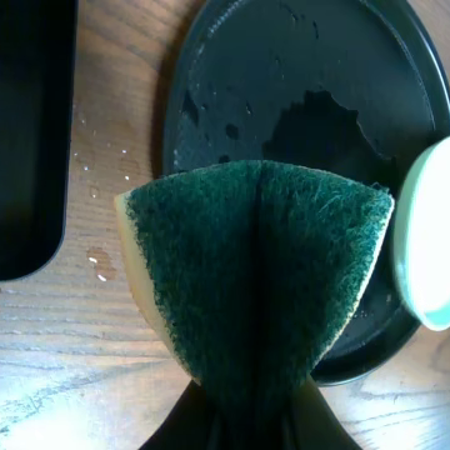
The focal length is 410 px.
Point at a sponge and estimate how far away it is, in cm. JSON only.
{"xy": [253, 235], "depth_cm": 8.0}
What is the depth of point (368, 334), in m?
0.401
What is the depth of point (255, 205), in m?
0.082
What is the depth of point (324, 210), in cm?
7.9
